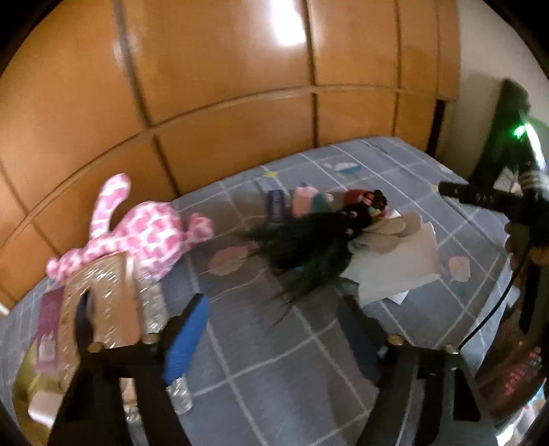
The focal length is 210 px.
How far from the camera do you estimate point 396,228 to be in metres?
0.198

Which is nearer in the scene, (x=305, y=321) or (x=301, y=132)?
(x=305, y=321)

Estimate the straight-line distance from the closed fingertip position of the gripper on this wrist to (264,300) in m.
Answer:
0.122

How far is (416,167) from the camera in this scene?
423 mm

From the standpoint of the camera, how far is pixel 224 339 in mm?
215

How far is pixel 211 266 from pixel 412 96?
90.1cm

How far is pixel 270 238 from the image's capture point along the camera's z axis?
7.18 inches

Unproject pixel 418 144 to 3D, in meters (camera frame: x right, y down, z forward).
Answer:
(0.690, -0.451, 0.749)

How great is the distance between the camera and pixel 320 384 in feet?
0.558

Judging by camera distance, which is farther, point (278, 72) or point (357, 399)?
point (278, 72)

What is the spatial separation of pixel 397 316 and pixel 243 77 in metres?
0.489

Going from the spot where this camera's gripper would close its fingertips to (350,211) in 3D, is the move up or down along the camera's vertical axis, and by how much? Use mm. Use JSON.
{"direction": "up", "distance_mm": 65}

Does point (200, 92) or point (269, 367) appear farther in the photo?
point (200, 92)

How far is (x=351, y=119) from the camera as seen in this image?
1.706 ft

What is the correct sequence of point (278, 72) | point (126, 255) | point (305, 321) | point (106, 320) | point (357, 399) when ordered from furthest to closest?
point (278, 72) > point (305, 321) > point (126, 255) > point (357, 399) > point (106, 320)

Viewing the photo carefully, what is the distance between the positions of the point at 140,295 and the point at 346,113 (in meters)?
0.629

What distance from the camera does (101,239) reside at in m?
0.187

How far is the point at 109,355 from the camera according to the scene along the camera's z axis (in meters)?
0.058

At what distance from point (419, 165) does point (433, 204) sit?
167 millimetres

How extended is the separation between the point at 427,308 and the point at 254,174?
401 millimetres

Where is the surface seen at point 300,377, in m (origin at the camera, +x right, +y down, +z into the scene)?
(0.028, 0.138, 0.179)

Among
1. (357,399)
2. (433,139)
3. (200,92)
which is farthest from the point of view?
(433,139)

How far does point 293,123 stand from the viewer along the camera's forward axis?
46.1 centimetres

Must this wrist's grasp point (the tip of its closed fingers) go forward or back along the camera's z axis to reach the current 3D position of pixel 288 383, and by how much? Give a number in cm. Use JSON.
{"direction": "forward", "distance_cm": 4.5}

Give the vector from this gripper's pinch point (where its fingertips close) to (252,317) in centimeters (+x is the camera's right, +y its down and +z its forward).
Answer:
(-2.3, 5.5, 10.2)

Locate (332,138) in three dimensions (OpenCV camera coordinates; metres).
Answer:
(0.171, -0.290, 0.536)

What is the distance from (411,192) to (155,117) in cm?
53.1
